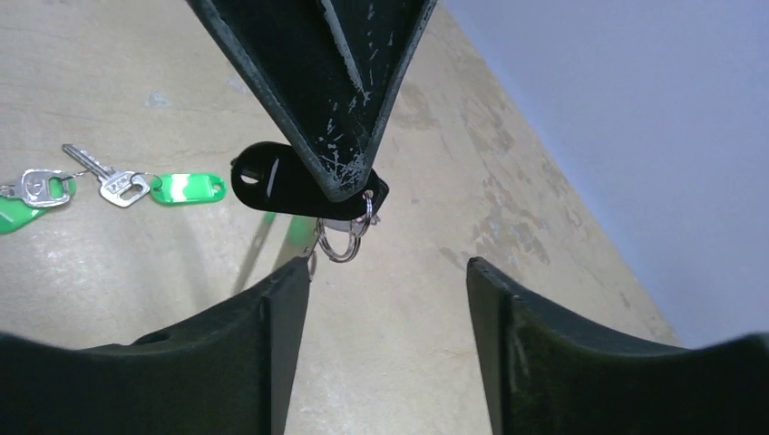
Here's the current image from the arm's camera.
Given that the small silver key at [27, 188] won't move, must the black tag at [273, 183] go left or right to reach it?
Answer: Left
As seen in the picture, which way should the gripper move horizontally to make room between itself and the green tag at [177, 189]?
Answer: Right
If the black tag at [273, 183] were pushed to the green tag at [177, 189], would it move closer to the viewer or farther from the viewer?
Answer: Farther
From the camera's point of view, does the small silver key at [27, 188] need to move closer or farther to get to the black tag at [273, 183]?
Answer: Closer
